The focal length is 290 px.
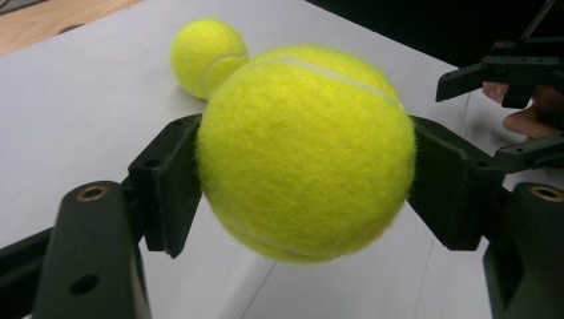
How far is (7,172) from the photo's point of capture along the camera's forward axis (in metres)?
0.190

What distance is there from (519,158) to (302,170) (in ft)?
0.616

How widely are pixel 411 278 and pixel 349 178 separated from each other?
0.532ft

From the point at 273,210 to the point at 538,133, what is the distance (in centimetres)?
30.3

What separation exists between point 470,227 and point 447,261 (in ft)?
0.516

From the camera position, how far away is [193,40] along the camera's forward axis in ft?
0.728

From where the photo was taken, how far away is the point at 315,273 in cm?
18.8

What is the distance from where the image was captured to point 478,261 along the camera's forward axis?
0.215 metres

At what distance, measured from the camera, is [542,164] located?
7.59 inches

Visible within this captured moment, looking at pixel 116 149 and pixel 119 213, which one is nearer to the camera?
pixel 119 213

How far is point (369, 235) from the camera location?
83 mm

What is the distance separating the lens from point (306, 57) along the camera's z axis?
80 millimetres

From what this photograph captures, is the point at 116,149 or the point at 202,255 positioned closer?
the point at 202,255

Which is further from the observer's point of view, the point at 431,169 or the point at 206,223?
the point at 206,223

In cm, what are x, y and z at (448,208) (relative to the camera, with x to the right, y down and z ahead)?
(4.8, 1.4, 8.2)

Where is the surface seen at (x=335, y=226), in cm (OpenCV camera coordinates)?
(1.5, 1.8, 7.7)

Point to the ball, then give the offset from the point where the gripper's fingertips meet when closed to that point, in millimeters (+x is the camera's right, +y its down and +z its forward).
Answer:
(306, 149), offset (2, 2, -34)

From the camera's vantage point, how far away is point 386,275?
19.6cm
